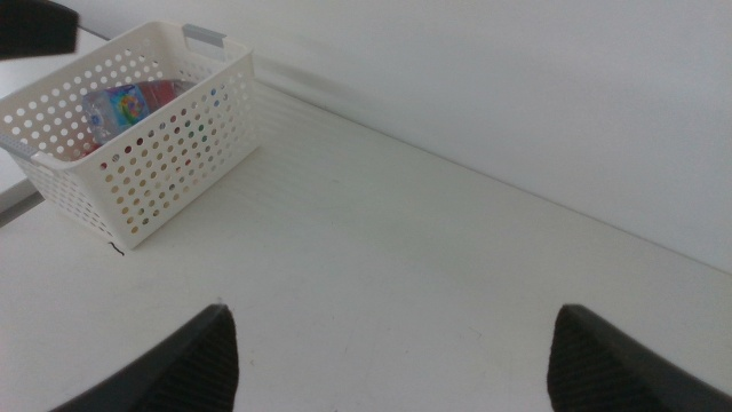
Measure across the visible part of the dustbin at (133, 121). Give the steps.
Physical span ≈ 28.3 cm
Edges: (42, 194), (235, 41)
Apparent span = sqrt((235 - 42)^2 + (194 - 41)^2) = 246 px
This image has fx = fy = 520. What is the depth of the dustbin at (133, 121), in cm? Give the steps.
Depth = focal length * physical span / apparent span = 520 * 28.3 / 246 = 59.8 cm
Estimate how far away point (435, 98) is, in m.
0.639
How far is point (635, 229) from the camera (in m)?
0.576
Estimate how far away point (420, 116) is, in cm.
67.1
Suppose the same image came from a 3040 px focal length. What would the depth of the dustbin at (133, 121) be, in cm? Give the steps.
Depth = focal length * physical span / apparent span = 3040 * 28.3 / 246 = 349.7 cm
